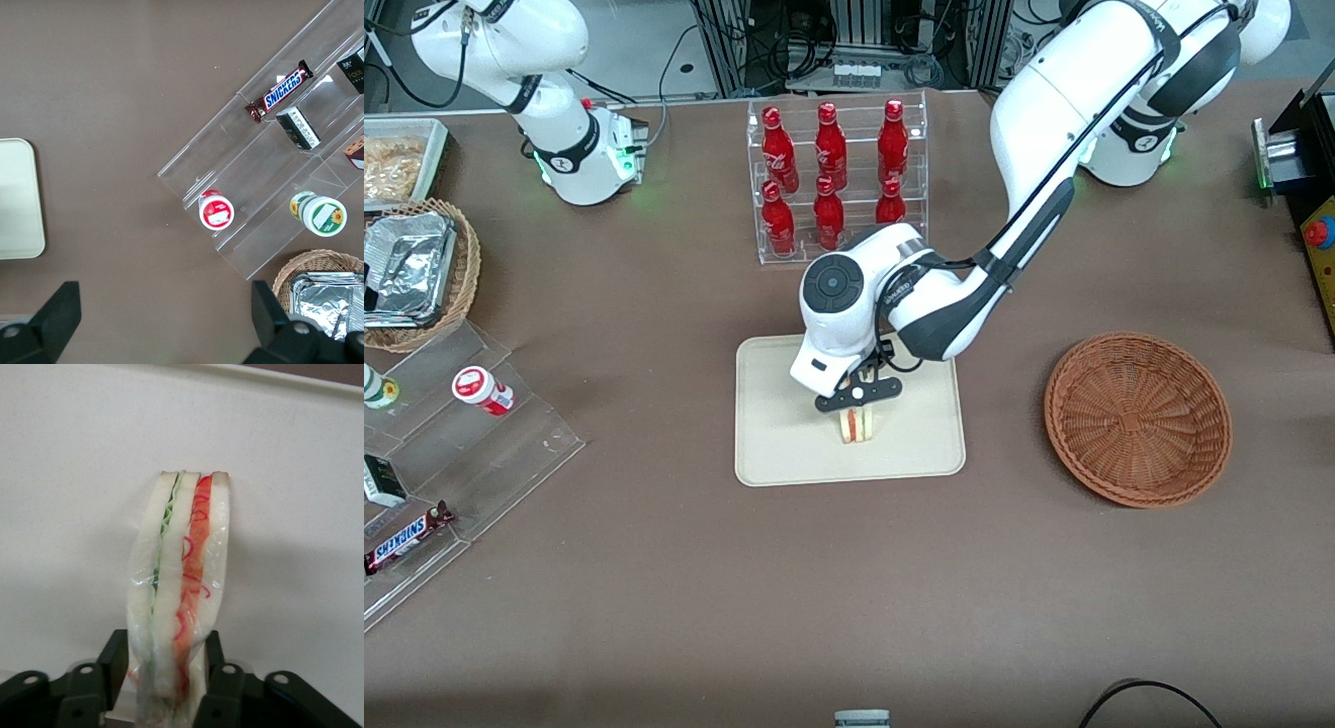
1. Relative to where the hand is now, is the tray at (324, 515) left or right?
right
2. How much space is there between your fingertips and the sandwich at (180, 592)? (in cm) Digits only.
3.9
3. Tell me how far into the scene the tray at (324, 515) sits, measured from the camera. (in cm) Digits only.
20.4
